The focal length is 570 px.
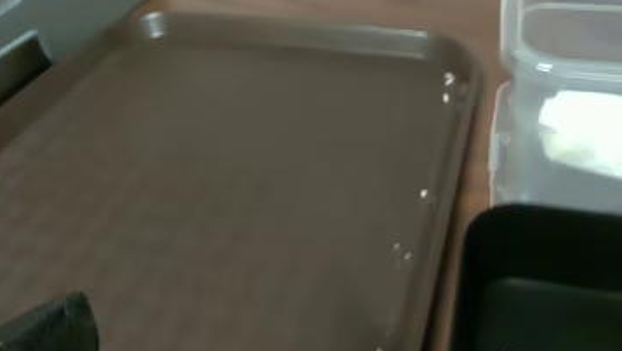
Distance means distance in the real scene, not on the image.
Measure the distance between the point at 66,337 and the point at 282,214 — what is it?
0.216 metres

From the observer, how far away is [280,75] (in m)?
0.411

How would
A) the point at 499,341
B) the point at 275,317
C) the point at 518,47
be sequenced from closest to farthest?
the point at 518,47
the point at 499,341
the point at 275,317

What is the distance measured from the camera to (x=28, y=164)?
1.208 feet

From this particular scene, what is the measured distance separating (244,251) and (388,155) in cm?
10.1

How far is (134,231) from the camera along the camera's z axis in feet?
1.027

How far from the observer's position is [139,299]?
0.279 meters

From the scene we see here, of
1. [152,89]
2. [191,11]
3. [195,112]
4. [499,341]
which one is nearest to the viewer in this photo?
[499,341]

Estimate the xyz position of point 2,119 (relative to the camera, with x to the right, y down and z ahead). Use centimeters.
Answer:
(-20.4, -3.8, 39.3)

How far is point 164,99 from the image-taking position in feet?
1.329

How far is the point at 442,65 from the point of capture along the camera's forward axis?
0.395 m

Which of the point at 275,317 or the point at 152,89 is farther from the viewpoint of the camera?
the point at 152,89

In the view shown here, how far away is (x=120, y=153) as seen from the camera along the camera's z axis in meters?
0.365

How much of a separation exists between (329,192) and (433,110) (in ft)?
0.313

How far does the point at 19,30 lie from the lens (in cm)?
42.4

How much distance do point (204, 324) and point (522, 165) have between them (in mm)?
181

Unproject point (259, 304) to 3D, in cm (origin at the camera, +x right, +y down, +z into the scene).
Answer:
(-2.3, 5.9, 26.8)

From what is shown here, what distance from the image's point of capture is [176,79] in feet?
1.388

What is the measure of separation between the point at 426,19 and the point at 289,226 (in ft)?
0.789

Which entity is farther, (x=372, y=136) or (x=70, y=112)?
(x=70, y=112)

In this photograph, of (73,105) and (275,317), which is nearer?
(275,317)

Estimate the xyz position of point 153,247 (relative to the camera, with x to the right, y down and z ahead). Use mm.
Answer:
(-80, 37, 303)

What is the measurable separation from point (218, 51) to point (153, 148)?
11.9cm
